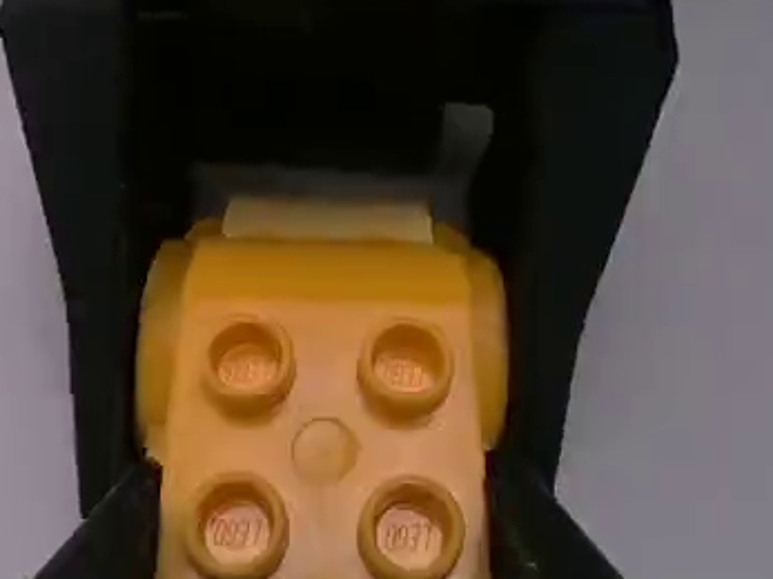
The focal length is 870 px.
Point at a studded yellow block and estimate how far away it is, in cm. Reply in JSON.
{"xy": [326, 404], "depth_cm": 9.1}
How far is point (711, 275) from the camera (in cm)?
17.5
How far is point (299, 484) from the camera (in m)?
0.087
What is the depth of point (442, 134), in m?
0.186
